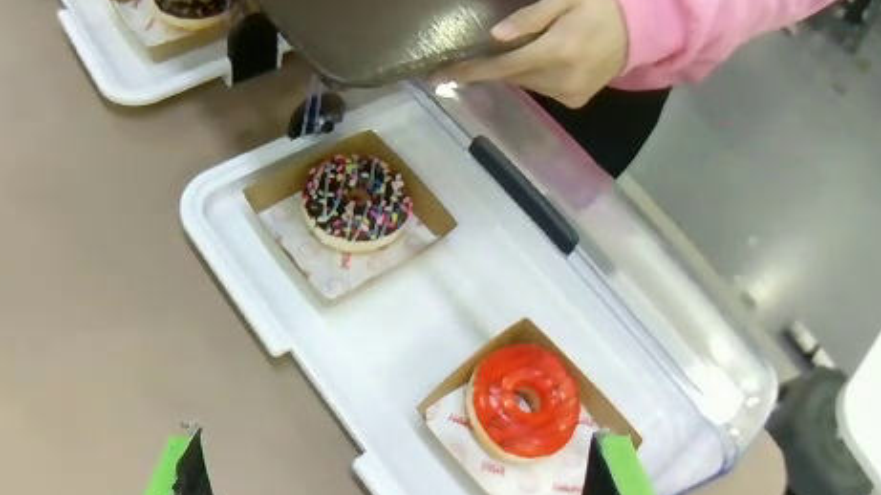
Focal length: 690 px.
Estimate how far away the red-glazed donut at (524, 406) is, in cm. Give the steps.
True size ≈ 9.0 cm
Edges: (513, 347), (532, 460)
Size in the image = √((532 − 513)² + (460 − 347)²) = 115 px
Depth = focal length × true size / size in the image = 690 × 9.0 / 115 = 54.0 cm
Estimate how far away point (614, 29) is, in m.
0.433
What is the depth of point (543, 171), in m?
0.431
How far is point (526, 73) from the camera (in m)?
0.439
